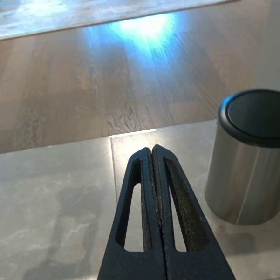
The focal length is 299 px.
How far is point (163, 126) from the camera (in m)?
1.081
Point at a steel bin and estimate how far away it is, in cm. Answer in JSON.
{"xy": [259, 153], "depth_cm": 61.8}
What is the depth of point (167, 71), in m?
1.300
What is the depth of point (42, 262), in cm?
80.4
